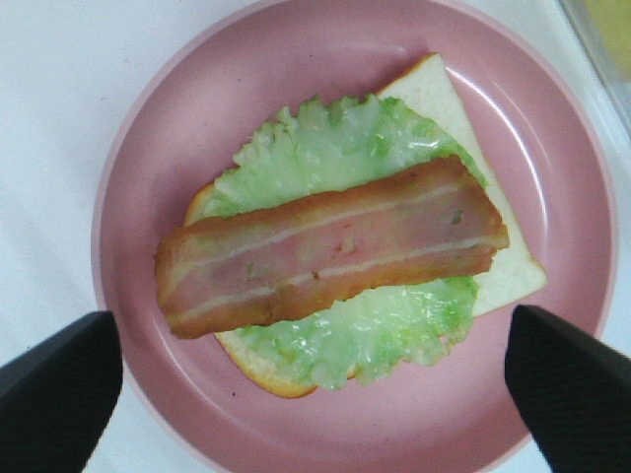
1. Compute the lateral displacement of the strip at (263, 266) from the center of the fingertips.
1.6 cm to the left or so.
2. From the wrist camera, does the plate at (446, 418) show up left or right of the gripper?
Right, that's it.
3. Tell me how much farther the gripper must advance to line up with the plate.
Around 7.1 cm to go.
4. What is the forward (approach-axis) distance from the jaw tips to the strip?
4.9 cm from the fingertips.
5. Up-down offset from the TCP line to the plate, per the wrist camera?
Around 9.1 cm down, I think.
